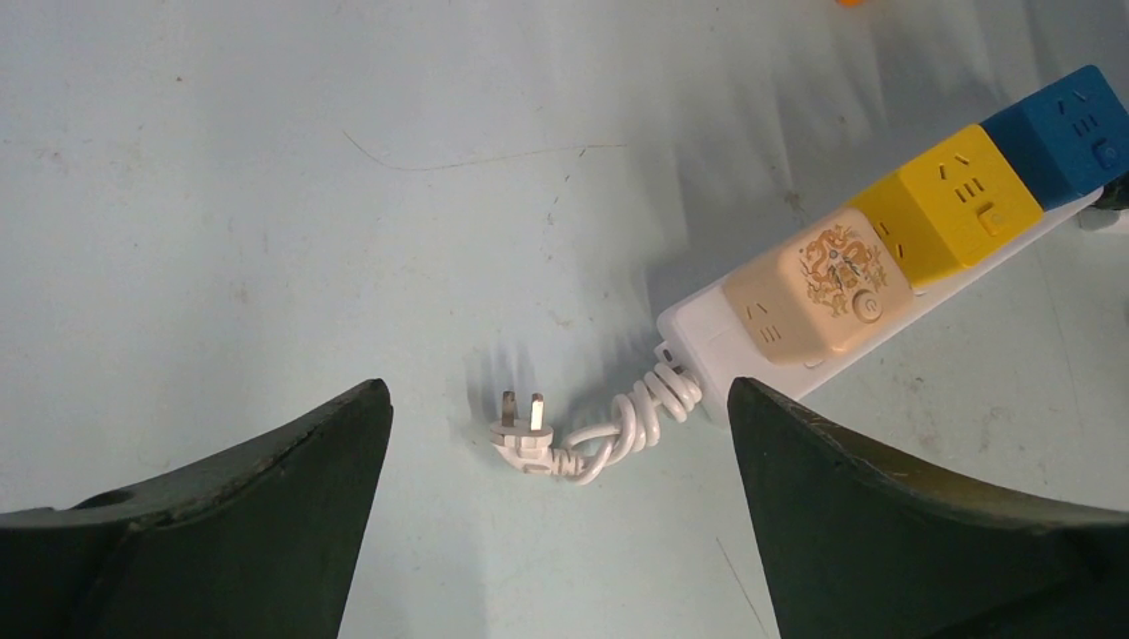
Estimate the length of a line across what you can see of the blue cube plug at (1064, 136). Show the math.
Physical size ≈ 5.9 cm
Endpoints: (1039, 90), (1094, 191)
Apparent size = √((1094 − 1039)² + (191 − 90)²) = 115 px
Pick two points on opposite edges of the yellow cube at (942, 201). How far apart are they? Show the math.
Physical size ≈ 5.7 cm
Endpoints: (914, 160), (981, 259)
Apparent size = √((981 − 914)² + (259 − 160)²) = 120 px
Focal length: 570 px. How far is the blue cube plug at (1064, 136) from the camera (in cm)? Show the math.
Distance from the camera = focal length × physical size / apparent size = 570 × 5.9 / 115 = 29.2 cm
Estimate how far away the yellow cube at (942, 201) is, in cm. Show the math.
Distance from the camera = focal length × physical size / apparent size = 570 × 5.7 / 120 = 27.1 cm
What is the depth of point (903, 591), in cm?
7.3
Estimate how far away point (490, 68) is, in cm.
34.6
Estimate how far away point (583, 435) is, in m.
0.304
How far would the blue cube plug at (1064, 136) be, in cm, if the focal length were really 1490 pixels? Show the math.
Distance from the camera = focal length × physical size / apparent size = 1490 × 5.9 / 115 = 76.4 cm
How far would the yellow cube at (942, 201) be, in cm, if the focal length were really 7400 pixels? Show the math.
Distance from the camera = focal length × physical size / apparent size = 7400 × 5.7 / 120 = 351.5 cm
